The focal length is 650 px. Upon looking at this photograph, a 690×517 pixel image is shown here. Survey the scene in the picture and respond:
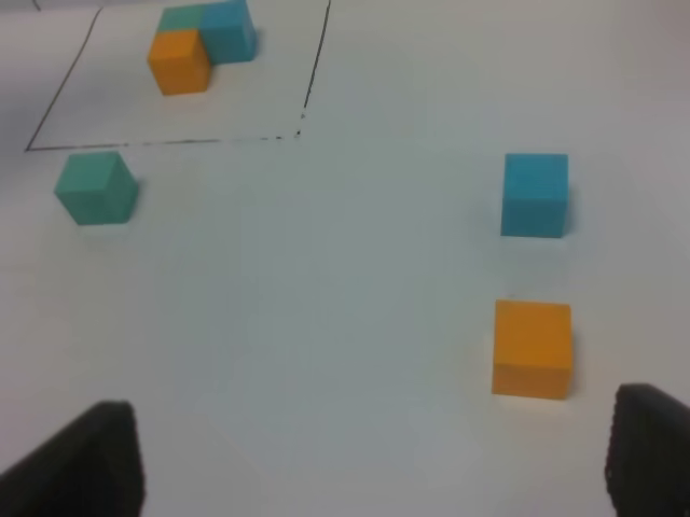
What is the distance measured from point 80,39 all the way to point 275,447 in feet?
1.641

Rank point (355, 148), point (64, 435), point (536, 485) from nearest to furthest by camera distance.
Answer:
point (64, 435) < point (536, 485) < point (355, 148)

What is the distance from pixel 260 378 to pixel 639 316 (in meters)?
0.232

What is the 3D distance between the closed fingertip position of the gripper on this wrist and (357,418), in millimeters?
266

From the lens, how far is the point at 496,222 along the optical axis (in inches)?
17.89

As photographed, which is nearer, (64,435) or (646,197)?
(64,435)

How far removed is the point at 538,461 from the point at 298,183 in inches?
10.41

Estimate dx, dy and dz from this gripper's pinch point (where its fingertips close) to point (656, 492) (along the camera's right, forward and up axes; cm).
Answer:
(4.6, -1.6, -0.7)

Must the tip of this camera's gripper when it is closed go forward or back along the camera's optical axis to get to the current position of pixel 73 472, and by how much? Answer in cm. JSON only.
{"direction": "back", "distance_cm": 2.6}

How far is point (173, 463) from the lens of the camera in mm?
377

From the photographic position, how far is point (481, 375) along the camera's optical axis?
385 millimetres

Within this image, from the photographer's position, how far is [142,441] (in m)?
0.388

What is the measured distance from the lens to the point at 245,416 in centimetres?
38.9

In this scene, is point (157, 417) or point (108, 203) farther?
point (108, 203)

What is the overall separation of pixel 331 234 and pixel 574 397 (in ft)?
0.637

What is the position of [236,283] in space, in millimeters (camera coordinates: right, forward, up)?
(-76, 452, -17)

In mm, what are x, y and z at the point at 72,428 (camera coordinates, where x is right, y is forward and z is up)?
(-43, 104, -26)

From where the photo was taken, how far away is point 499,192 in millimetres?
471

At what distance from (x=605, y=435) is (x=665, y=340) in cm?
7.2

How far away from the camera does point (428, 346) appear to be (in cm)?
40.2

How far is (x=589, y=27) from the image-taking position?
0.574 meters

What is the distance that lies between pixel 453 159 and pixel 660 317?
0.604 ft

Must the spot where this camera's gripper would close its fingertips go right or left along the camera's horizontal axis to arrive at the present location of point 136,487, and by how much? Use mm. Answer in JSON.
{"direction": "left", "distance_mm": 40}

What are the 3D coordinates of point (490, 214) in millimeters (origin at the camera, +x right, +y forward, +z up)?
(100, 459, 31)

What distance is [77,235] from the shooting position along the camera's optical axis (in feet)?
1.641

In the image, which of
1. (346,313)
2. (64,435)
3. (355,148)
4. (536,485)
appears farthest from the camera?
(355,148)
